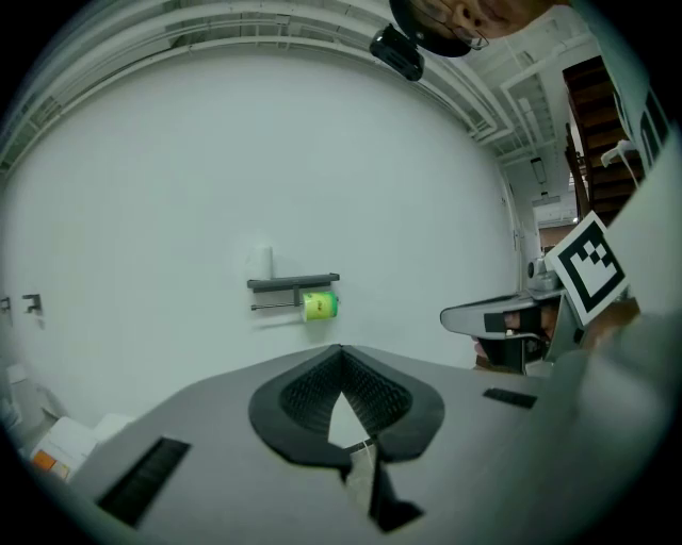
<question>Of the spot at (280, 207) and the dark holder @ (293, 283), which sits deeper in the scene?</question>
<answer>The spot at (280, 207).</answer>
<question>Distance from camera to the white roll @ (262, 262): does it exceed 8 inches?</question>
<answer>Yes.</answer>
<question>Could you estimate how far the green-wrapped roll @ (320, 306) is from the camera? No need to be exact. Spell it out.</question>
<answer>Nineteen inches.</answer>
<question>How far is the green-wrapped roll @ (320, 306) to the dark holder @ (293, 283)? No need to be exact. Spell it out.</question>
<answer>Four inches.</answer>
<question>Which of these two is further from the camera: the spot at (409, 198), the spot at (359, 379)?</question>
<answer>The spot at (409, 198).</answer>
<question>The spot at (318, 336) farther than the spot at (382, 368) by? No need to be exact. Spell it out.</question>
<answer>Twenty inches.</answer>
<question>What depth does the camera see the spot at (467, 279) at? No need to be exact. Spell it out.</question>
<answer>Thirty-seven inches.</answer>
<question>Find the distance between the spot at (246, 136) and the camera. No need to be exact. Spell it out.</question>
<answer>Nineteen inches.</answer>
